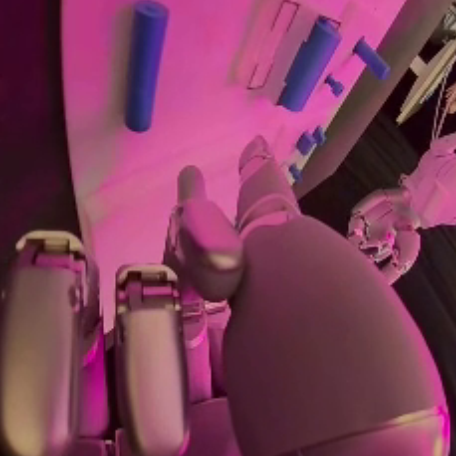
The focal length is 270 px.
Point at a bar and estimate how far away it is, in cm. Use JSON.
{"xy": [146, 64], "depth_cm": 9.8}
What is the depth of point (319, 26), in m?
0.153
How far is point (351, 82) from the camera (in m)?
0.338
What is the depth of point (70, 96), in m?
0.094
